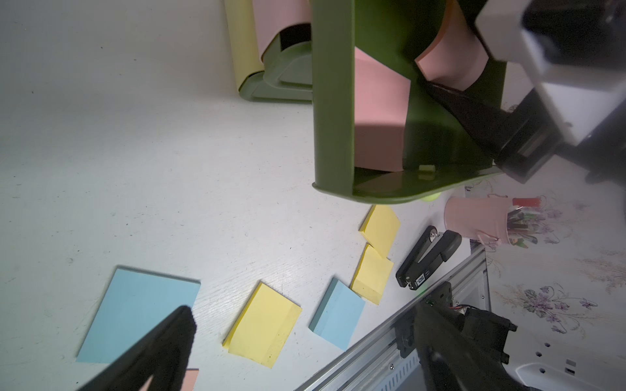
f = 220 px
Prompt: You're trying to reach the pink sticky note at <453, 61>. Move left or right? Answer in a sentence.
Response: To bring the tool in line with the pink sticky note at <453, 61>, nudge it right.

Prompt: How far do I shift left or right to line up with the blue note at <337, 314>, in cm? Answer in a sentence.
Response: To line the gripper up with the blue note at <337, 314>, it needs to move 4.3 centimeters to the right.

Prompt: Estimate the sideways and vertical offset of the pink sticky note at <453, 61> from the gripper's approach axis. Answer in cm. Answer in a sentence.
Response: To center the pink sticky note at <453, 61> on the tool axis, the gripper moves 11.6 centimeters to the right and 9.7 centimeters up.

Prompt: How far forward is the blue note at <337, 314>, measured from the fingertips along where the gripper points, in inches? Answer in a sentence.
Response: Looking down the gripper's axis, the fingertips are behind the blue note at <337, 314> by 6.2 inches.

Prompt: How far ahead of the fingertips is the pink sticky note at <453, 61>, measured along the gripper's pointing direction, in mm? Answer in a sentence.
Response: For the fingertips to be even with the pink sticky note at <453, 61>, the arm must advance 141 millimeters.

